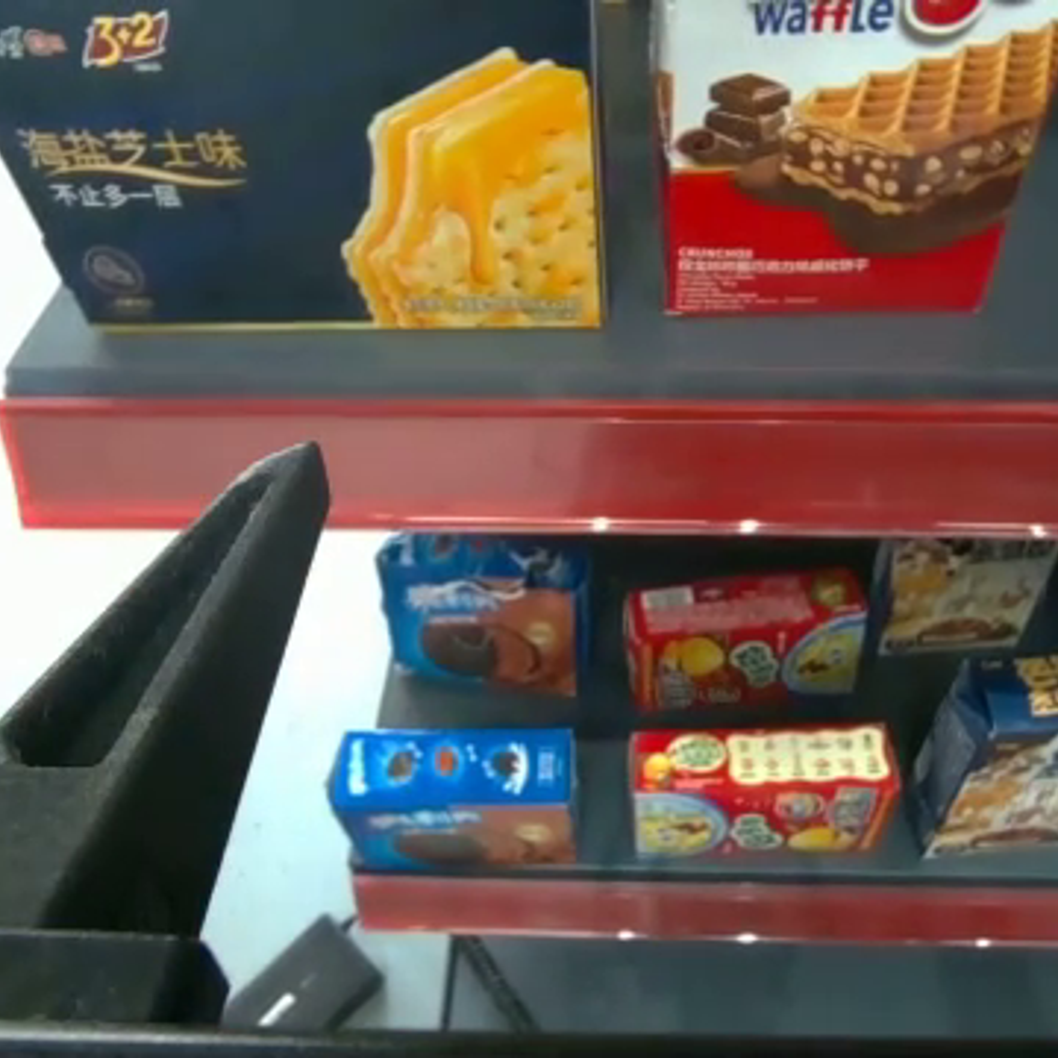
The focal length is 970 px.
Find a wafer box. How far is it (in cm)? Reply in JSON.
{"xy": [853, 107], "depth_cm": 23.5}
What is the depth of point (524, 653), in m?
0.620
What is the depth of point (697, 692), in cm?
62.0
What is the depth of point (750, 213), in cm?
25.5
